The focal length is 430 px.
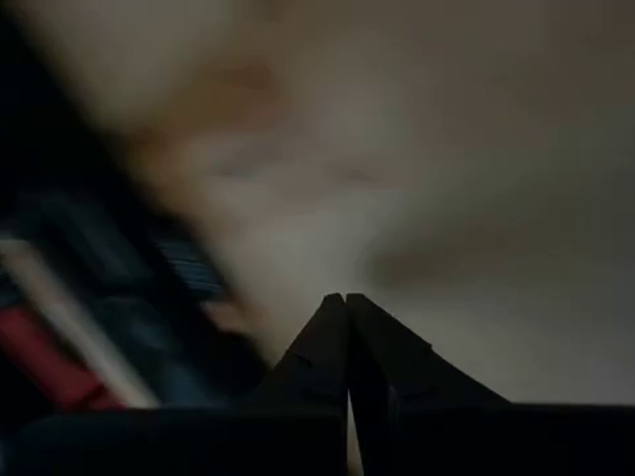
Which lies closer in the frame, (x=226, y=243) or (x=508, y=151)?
(x=508, y=151)

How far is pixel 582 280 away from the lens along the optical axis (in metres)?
0.08

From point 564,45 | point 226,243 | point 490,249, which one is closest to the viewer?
point 564,45

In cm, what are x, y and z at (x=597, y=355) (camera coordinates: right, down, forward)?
(5.8, 2.4, 9.0)

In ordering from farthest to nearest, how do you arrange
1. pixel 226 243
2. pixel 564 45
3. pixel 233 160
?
1. pixel 226 243
2. pixel 233 160
3. pixel 564 45

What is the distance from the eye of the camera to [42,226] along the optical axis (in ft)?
0.48

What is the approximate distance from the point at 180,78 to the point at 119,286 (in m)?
0.07

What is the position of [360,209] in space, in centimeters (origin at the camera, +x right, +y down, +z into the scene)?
(1.0, -0.7, 9.9)

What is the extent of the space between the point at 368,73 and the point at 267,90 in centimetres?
2.4

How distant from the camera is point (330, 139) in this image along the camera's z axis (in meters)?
0.09

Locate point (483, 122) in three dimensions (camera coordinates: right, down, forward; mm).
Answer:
(28, -20, 75)

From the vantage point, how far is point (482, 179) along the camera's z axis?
0.266 ft

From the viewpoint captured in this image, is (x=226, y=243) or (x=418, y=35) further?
(x=226, y=243)

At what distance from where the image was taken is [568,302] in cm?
8.7

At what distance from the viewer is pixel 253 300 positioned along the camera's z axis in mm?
143

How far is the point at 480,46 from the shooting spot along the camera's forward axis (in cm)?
6.9

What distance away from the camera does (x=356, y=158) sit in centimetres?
9.2

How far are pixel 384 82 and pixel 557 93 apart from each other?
0.03 m

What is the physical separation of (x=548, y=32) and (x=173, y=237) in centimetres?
11.3

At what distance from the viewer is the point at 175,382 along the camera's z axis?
14.8cm

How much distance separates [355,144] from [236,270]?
66mm
